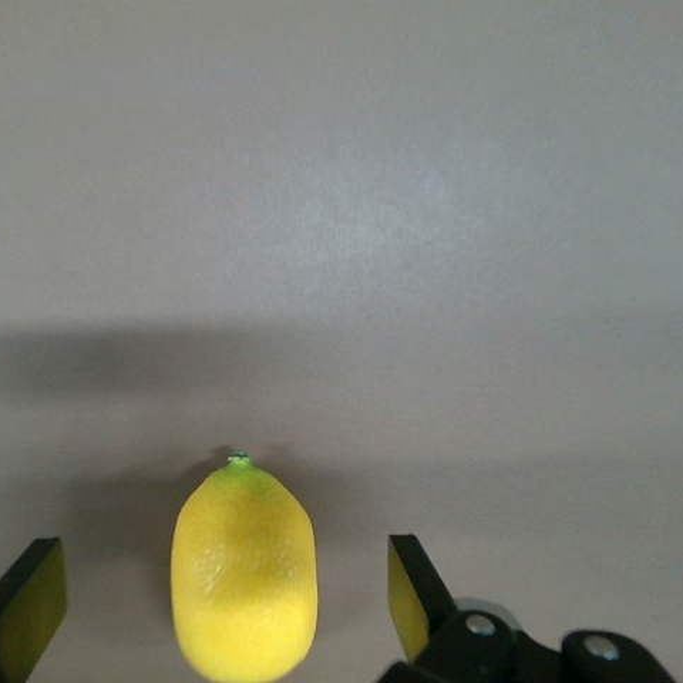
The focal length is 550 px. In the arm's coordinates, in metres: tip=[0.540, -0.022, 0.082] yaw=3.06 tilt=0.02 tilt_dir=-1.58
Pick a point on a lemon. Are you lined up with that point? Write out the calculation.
Lemon: at (242, 544)
Spot straight below the gripper: (235, 479)
Gap right in the picture ~ 0.003 m
Gap up in the picture ~ -0.018 m
Picture right, in the arm's axes = (cos(yaw), sin(yaw)) = (cos(3.06), sin(3.06)) = (-0.997, 0.082)
Picture up, in the arm's axes = (-sin(yaw), cos(yaw)) = (-0.082, -0.997)
Move = gap right * picture right + gap up * picture up = 0.003 * (-0.997, 0.082) + (-0.018) * (-0.082, -0.997) = (-0.002, 0.018) m
New position = tip + move = (0.540, -0.022) + (-0.002, 0.018) = (0.538, -0.004) m
Length of the move = sqrt((-0.002)**2 + 0.018**2) = 0.018 m
Lined up (within 0.02 m)? 0.018 < 0.02, so yes
